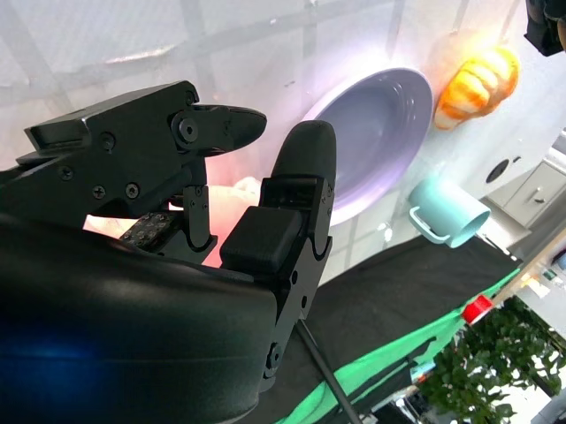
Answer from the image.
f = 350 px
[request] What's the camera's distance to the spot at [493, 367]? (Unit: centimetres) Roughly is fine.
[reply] 367
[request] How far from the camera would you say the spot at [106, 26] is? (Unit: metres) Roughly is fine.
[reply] 0.19
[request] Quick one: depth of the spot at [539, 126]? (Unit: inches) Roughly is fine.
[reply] 26
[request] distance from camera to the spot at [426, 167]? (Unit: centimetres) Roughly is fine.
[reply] 52
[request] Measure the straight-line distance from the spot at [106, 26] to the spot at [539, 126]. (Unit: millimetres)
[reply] 758
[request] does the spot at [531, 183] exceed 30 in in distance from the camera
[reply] yes
